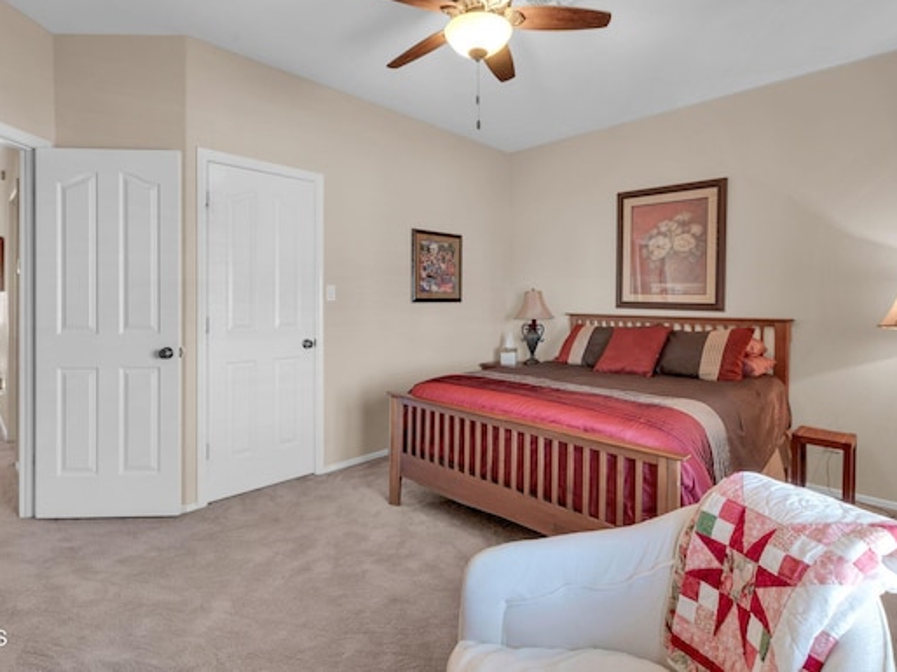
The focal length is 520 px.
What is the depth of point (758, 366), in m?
3.225
